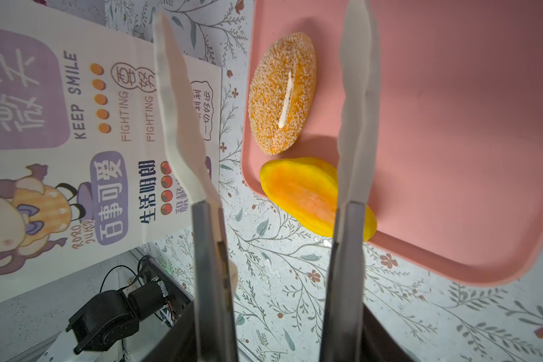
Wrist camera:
> In the direction the gripper is pointing, how far off is the pink tray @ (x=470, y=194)?
(A) 3.2cm (B) 6.8cm
(B) 6.8cm
> Report the depth value at the sugar-crusted oval bun.
(A) 10.1cm (B) 18.0cm
(B) 18.0cm
> Find the gripper displacement, left-right and up-down in the camera view, that aligns it with the sugar-crusted oval bun.
(A) 0.7cm to the right; 7.3cm down (B) 0.7cm to the right; 7.3cm up
(B) 0.7cm to the right; 7.3cm up
> Sideways adjustment for the pink tray?
(A) 14.8cm to the left (B) 14.8cm to the right
(B) 14.8cm to the right
